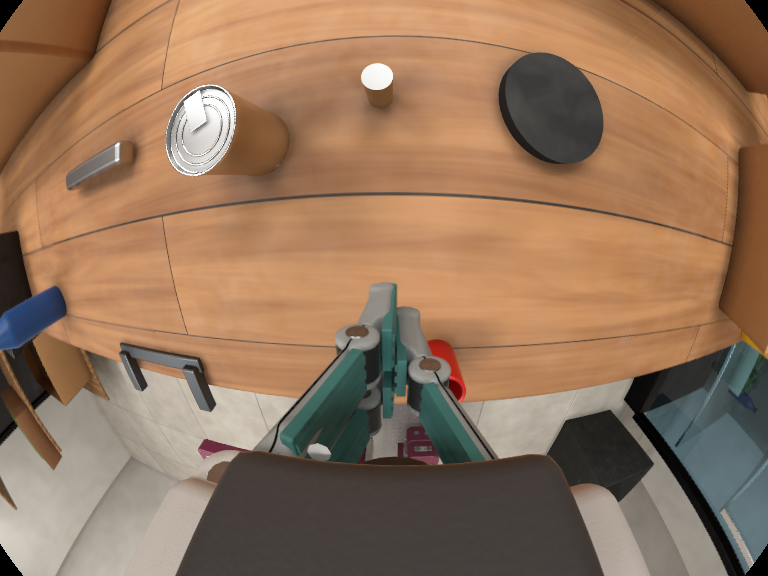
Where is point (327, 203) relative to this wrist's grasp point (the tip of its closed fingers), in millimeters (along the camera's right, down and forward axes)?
(-51, -92, 84)

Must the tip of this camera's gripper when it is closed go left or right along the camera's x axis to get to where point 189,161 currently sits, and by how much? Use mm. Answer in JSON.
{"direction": "left", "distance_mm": 123}

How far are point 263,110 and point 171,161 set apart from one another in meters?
0.07

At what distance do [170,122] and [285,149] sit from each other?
0.317ft

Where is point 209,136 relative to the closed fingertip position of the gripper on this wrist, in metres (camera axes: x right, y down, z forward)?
(-0.107, -0.112, -0.008)

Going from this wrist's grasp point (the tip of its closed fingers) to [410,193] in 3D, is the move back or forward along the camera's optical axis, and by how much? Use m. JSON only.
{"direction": "forward", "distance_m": 0.079}

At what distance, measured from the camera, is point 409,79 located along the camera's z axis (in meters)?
0.18

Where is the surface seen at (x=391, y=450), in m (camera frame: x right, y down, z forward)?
(0.033, 0.714, 1.080)

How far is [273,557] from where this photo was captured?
1.1 cm

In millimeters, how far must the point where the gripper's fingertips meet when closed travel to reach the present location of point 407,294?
111

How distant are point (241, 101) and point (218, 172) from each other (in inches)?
1.83

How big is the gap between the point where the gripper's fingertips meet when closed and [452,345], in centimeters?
14.2

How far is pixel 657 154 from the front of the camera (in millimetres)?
171

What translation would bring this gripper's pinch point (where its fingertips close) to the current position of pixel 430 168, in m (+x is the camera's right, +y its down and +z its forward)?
(0.031, -0.117, 0.071)

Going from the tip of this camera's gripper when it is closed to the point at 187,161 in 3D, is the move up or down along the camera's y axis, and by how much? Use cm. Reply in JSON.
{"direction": "up", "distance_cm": 10.0}

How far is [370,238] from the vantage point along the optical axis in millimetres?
223

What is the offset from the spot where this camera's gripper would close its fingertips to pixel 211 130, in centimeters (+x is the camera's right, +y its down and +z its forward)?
(-10.5, -11.5, -0.9)

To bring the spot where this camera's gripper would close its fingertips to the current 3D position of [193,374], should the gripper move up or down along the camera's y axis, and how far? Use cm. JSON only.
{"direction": "down", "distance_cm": 8.0}

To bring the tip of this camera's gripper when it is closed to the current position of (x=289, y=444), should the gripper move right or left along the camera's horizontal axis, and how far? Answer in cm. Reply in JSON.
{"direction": "left", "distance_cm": 2.5}

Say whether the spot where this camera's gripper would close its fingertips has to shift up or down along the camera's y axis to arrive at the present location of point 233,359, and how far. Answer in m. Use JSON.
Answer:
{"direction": "down", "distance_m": 0.057}
